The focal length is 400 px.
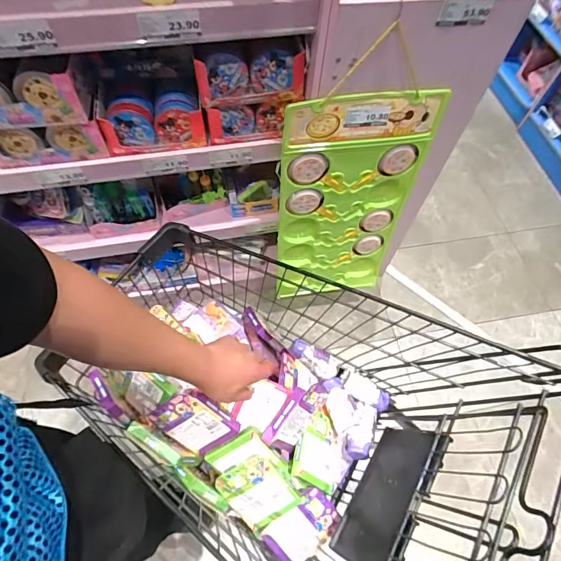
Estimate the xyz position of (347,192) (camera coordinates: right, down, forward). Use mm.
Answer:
(155, -204, 921)

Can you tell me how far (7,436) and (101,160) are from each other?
637 mm

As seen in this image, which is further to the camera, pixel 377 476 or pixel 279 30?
pixel 377 476

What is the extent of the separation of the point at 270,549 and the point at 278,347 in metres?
0.331

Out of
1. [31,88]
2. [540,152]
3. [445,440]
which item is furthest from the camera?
[540,152]

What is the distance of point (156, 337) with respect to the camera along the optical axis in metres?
0.437

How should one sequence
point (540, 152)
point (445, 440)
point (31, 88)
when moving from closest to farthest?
point (445, 440) → point (31, 88) → point (540, 152)

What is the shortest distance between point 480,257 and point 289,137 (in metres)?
0.998

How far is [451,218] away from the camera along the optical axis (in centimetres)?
150.8

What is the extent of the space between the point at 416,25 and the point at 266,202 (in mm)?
526

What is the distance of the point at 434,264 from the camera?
1424mm

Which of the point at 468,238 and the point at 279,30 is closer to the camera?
the point at 279,30

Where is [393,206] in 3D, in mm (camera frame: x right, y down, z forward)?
(284, -185, 993)

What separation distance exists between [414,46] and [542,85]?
4.312ft

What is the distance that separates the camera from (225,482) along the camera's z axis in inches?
25.06

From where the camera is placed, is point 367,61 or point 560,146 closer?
point 367,61

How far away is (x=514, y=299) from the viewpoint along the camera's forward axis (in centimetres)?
135.7

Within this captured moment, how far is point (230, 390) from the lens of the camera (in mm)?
542

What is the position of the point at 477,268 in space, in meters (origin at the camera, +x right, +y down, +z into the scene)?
(0.707, -0.042, 1.420)

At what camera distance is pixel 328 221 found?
100.1 centimetres

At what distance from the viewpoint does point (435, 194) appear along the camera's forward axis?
5.001 feet

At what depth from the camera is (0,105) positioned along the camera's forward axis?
0.653 meters

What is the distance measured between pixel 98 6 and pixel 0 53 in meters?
0.161
